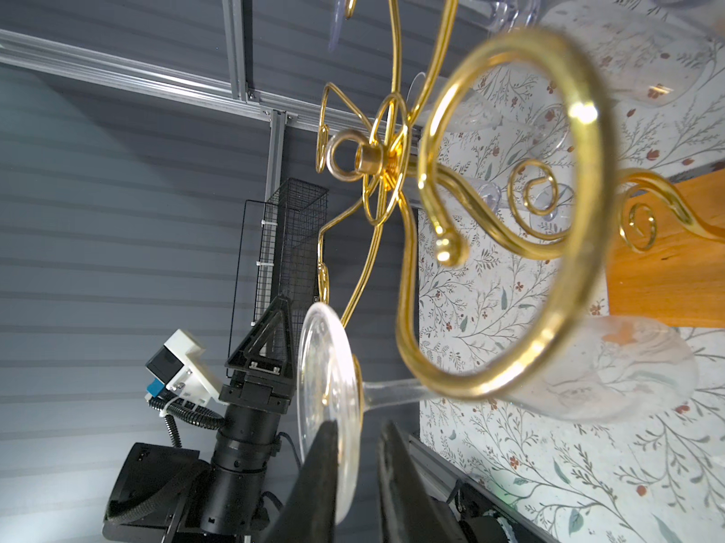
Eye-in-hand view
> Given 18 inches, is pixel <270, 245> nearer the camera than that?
no
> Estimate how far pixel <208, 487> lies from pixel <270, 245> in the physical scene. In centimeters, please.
~47.7 centimeters
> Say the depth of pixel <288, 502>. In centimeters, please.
6.4 centimeters.
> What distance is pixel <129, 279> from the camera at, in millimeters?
It's 614 millimeters away.
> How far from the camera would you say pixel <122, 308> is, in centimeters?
It's roughly 60.3 centimeters from the lens.
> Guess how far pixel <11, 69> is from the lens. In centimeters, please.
Roughly 60.1 centimeters.
